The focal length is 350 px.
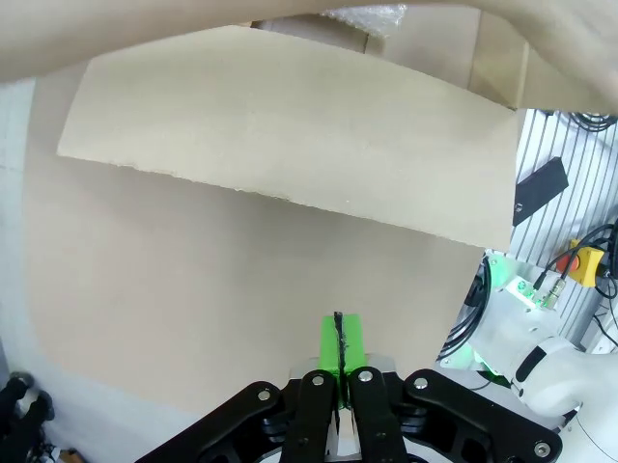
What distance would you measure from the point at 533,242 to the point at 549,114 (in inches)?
9.45

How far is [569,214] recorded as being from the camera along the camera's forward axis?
0.550m

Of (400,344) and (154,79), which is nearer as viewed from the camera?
(154,79)

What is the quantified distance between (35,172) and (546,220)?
817 mm

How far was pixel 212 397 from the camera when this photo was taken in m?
0.444

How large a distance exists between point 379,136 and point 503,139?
111 millimetres

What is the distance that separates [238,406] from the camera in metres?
0.094

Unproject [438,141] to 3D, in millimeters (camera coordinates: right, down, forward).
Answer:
(96, -69, 236)

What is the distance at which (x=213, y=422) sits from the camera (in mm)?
87

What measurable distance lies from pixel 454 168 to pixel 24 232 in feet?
1.652

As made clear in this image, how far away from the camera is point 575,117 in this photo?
474 mm

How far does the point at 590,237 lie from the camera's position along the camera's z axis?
0.518m

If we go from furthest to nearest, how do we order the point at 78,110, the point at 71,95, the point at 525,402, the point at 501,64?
the point at 525,402 → the point at 71,95 → the point at 501,64 → the point at 78,110

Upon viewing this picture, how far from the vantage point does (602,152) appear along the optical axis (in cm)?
51.4

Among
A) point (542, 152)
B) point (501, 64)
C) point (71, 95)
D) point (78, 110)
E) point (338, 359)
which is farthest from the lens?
point (542, 152)

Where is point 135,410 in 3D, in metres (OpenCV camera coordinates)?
(-0.715, 0.730, 1.214)

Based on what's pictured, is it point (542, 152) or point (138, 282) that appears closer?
point (138, 282)

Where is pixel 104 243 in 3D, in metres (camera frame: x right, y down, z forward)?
(-0.242, 0.009, 0.372)

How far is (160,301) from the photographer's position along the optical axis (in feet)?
1.302

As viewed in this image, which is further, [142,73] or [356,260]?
[356,260]

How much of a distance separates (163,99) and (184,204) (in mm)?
165

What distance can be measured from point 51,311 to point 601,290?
0.994 meters

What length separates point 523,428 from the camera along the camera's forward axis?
0.233 ft
